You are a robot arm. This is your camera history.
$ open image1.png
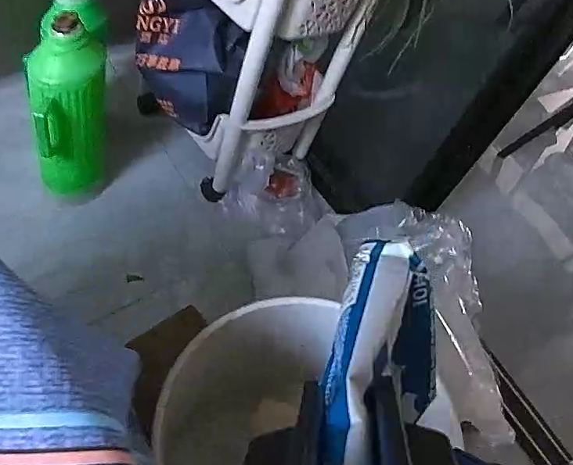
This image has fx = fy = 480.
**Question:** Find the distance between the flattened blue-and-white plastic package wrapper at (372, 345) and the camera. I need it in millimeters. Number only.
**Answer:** 121

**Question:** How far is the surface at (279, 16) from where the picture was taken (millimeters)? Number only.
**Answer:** 618

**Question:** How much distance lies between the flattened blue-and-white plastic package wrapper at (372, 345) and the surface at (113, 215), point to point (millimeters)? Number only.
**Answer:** 811

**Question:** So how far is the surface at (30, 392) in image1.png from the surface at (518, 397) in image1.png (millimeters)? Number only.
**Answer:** 980

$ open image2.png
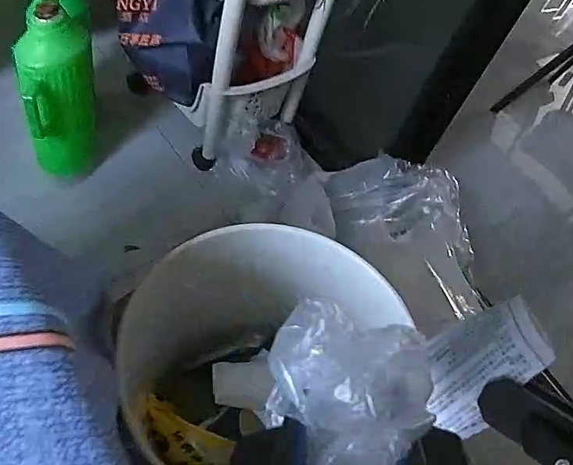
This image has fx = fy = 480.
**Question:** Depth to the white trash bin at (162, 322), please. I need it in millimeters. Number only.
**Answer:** 333

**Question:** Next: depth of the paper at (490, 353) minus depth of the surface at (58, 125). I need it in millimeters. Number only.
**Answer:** -594

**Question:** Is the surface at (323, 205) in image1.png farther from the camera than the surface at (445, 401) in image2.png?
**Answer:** yes

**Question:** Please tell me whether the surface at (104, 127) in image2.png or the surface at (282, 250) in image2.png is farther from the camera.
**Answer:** surface at (104, 127) in image2.png

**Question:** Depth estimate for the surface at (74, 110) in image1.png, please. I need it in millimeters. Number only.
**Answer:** 689

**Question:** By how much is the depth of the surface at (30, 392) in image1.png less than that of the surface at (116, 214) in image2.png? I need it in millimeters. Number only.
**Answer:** 701

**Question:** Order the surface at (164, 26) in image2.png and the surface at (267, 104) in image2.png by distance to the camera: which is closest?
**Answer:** surface at (164, 26) in image2.png

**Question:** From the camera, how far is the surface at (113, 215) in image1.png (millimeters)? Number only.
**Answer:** 852

